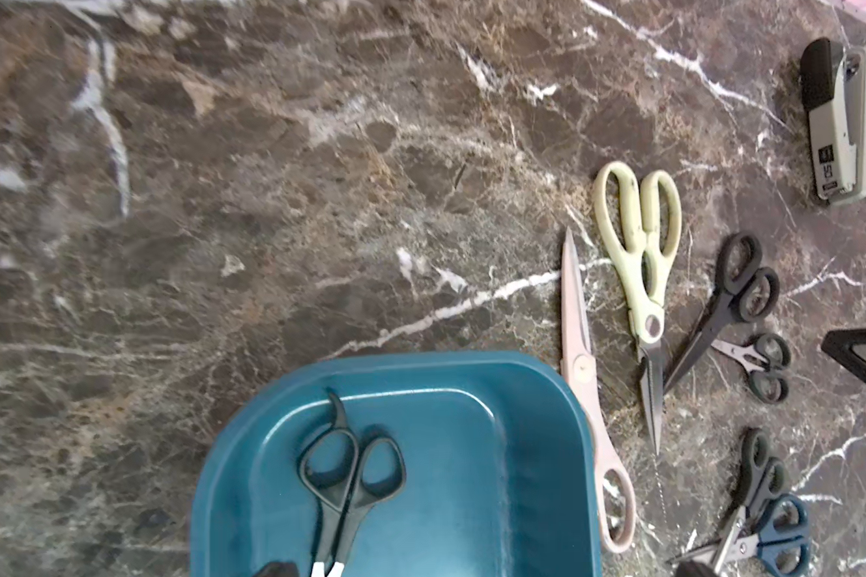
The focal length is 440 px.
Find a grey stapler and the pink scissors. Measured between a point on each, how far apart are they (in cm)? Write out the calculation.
Grey stapler: at (835, 68), depth ≈ 42.9 cm
Pink scissors: at (578, 368), depth ≈ 28.5 cm
Gap in the image plane ≈ 38.8 cm
Depth gap = 42.9 - 28.5 = 14.4 cm
Total distance = √(gap in the image plane² + depth gap²) = √(38.8² + 14.4²) = 41.4 cm
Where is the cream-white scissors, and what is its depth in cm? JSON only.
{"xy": [644, 260], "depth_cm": 32.8}
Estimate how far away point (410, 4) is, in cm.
25.5
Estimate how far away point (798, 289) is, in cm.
42.7
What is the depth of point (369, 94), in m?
0.240
